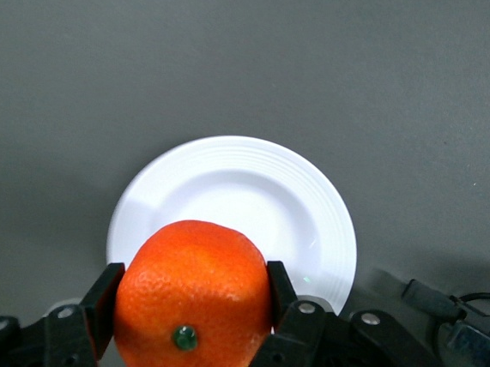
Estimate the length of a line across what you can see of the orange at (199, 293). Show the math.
Actual span ≈ 5.9 cm
Opposite edges: (117, 293), (269, 293)
Span in the image = 269 − 117 = 152 px
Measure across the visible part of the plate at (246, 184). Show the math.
Actual span ≈ 20.4 cm
Opposite edges: (127, 187), (355, 239)
Span in the image = √((355 − 127)² + (239 − 187)²) = 234 px
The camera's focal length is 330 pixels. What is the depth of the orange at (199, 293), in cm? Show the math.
Depth = focal length × actual span ÷ span in the image = 330 × 5.9 ÷ 152 = 12.8 cm
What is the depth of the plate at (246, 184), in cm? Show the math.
Depth = focal length × actual span ÷ span in the image = 330 × 20.4 ÷ 234 = 28.8 cm
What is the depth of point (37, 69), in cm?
31.2
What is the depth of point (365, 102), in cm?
30.4
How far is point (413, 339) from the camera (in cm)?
9.5
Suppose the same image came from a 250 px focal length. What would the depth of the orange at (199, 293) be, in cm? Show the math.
Depth = focal length × actual span ÷ span in the image = 250 × 5.9 ÷ 152 = 9.7 cm
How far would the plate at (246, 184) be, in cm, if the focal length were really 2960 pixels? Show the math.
Depth = focal length × actual span ÷ span in the image = 2960 × 20.4 ÷ 234 = 258.1 cm
